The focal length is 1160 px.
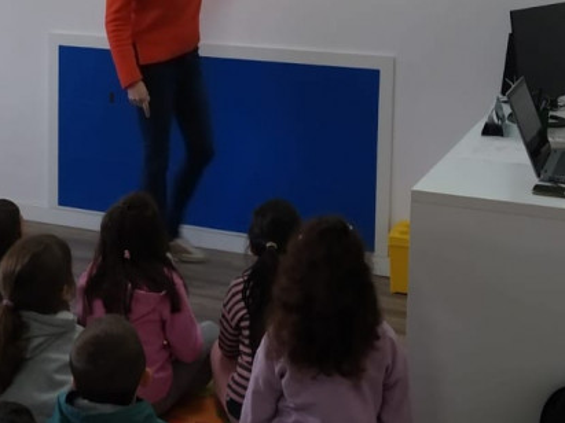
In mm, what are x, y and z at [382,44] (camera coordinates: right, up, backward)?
(391, 653, -4547)

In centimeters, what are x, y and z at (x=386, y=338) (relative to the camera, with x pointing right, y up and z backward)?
(22, -27, -250)

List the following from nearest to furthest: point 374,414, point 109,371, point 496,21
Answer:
1. point 109,371
2. point 374,414
3. point 496,21

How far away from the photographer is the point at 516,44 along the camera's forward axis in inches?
141

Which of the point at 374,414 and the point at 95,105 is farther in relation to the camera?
the point at 95,105

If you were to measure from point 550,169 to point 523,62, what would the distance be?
2.14 feet

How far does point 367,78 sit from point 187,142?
30.3 inches

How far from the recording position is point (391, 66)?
4531 millimetres

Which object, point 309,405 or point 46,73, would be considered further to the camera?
point 46,73

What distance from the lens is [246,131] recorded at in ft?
15.8

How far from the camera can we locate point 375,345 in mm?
2478

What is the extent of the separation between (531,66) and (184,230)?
6.05ft

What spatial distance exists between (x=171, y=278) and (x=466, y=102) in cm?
179

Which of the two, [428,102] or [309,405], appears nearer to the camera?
[309,405]

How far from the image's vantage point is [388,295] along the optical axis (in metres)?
4.50

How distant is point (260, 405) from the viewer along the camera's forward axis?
254 cm

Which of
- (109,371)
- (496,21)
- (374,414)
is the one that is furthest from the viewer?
(496,21)

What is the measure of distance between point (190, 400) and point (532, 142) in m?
1.26

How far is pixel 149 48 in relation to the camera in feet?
14.8

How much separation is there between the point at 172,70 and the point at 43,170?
1.04 meters

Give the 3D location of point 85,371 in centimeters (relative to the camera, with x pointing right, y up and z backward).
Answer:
(-36, -30, -213)

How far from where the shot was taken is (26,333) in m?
2.63

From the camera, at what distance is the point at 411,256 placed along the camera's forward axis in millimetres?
2842
